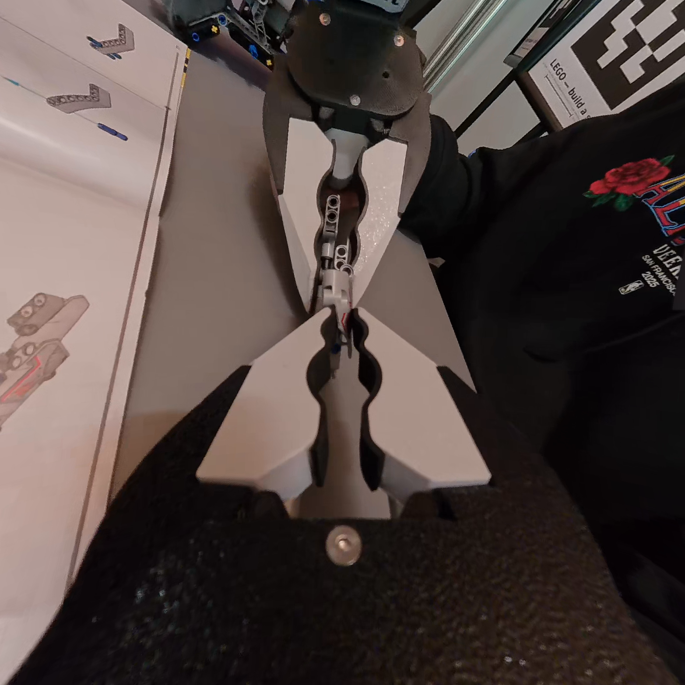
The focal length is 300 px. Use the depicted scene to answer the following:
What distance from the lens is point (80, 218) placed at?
12.3cm

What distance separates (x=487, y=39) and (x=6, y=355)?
4323 millimetres

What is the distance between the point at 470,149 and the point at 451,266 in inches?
116.78

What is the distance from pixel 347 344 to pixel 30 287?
120 mm

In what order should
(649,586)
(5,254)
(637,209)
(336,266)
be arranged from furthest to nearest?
(637,209)
(649,586)
(336,266)
(5,254)

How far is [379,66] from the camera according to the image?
160 millimetres

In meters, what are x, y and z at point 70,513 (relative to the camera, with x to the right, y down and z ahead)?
(-0.085, 0.054, 0.095)

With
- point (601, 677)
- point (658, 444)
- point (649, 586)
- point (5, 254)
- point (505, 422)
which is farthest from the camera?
point (658, 444)

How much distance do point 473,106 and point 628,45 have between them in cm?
310.0

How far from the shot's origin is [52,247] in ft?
0.374

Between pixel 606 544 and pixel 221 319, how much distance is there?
34.4cm

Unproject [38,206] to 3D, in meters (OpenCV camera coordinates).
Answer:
(-0.116, -0.052, 0.116)

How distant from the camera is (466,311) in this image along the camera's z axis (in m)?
0.332

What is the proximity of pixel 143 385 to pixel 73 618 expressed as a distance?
0.092 metres

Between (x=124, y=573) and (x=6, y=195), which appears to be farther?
(x=6, y=195)

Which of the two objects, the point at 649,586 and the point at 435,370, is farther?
the point at 649,586

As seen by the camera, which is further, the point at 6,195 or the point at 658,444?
the point at 658,444

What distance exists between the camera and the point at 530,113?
2.220 meters

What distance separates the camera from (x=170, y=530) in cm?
5.6

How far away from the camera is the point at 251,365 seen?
0.320 feet

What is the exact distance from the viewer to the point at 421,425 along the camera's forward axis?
76mm

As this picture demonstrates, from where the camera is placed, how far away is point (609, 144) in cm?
29.0

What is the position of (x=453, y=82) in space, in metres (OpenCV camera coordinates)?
(1.176, -2.731, 3.099)
